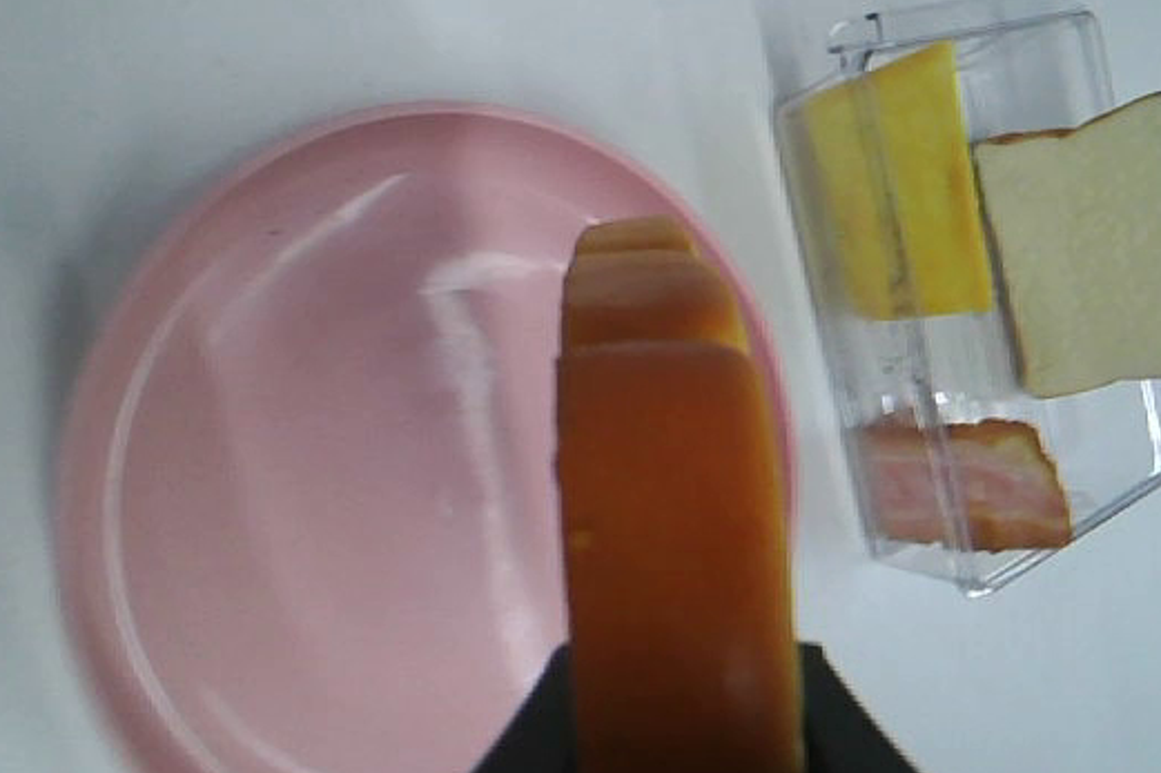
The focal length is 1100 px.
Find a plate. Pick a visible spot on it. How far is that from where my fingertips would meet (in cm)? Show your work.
Where the fingertips would meet: at (679, 721), depth ≈ 12.1 cm
Plate: at (310, 558), depth ≈ 28.9 cm
Forward = object depth − fingertip depth = 28.9 − 12.1 = 16.8 cm
Right of the fingertips ≈ -9.7 cm
Down from the fingertips ≈ 0.1 cm
Straight-line distance = √(forward² + right² + down²) = √(16.8² + (-9.7)² + 0.1²) = 19.4 cm
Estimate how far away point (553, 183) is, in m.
0.32
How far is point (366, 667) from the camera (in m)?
0.30
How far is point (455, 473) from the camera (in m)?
0.31
